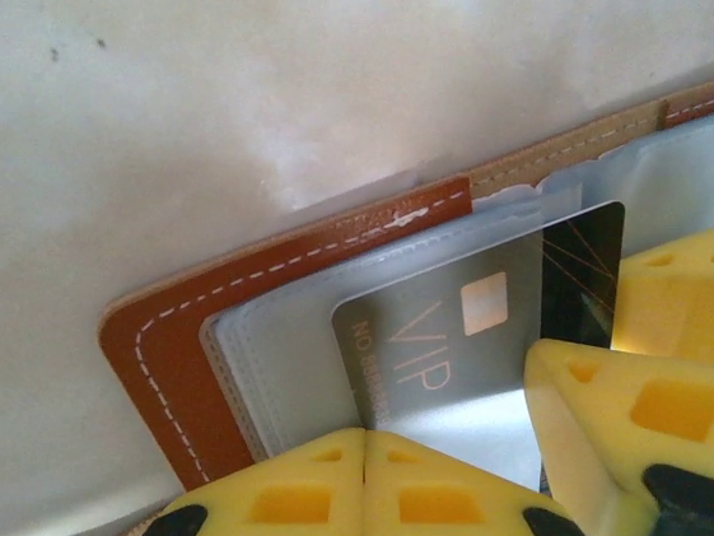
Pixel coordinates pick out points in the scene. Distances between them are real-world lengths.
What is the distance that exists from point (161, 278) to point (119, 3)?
3.3cm

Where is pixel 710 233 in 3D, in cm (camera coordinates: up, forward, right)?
(0.7, 9.8, 7.1)

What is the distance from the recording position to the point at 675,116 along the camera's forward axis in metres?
0.10

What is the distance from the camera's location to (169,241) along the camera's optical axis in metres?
0.07

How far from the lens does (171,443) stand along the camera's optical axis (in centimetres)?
7.7

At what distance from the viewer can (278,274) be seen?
71mm

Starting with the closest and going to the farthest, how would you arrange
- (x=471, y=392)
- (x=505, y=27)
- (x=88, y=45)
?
(x=88, y=45), (x=505, y=27), (x=471, y=392)

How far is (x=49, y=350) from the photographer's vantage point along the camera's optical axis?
6.5cm

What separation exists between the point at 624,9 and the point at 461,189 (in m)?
0.04

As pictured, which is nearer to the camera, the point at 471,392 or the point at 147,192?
the point at 147,192

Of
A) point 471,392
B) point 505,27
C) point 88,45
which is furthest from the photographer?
point 471,392

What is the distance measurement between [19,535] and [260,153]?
0.07 m

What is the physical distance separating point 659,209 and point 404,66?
6.5cm

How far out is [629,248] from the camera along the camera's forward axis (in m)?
0.10

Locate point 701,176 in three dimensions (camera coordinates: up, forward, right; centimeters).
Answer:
(1.9, 10.1, 7.0)

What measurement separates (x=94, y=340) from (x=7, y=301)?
1.1 centimetres

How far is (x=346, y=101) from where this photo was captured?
6.8 cm

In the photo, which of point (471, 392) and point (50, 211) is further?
point (471, 392)

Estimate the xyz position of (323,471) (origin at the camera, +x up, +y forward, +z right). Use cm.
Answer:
(-3.0, 7.3, -0.5)

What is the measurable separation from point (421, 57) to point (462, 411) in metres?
0.06

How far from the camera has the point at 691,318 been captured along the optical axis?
9.2 centimetres

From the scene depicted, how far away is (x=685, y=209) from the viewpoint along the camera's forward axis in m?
0.10

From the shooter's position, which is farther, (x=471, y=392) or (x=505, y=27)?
(x=471, y=392)
